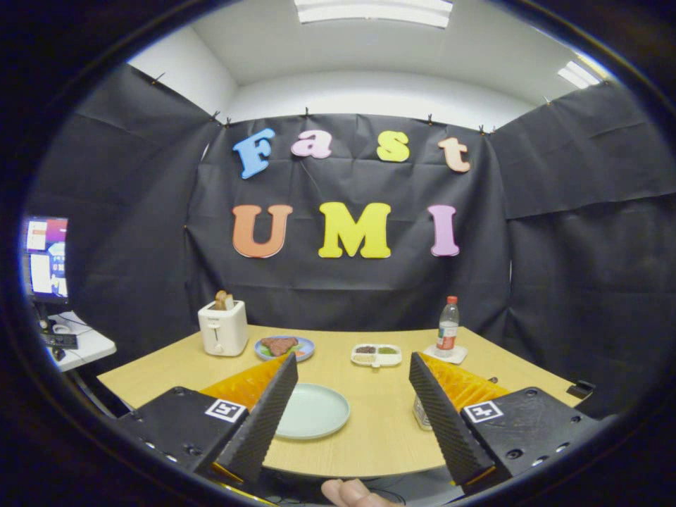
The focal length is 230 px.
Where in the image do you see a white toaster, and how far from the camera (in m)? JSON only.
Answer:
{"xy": [223, 327], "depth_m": 0.562}

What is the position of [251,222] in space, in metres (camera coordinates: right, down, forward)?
(-0.445, -0.180, 1.100)

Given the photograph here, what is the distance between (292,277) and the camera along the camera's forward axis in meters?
1.09

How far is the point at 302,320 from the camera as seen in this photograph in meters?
1.07

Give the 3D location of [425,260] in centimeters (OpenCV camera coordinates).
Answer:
(43.2, 4.1, 106.6)

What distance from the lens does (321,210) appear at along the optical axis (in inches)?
43.73

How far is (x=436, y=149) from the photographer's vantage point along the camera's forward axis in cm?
110.6

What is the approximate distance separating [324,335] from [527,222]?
3.841 ft

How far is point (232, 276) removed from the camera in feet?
3.51

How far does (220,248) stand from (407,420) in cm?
113.6

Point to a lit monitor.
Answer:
(46, 257)

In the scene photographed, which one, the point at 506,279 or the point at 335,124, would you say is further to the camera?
the point at 335,124

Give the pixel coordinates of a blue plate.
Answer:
(285,348)

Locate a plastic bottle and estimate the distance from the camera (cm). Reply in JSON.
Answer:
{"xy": [447, 325], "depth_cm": 59.7}

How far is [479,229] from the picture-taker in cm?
103.1

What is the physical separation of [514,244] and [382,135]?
102.6cm

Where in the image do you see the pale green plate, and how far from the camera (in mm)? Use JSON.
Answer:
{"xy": [313, 410], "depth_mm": 353}

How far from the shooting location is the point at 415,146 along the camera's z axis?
112.2cm

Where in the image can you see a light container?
(421,414)

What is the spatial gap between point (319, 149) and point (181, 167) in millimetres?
803

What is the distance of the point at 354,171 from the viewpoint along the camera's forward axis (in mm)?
1122
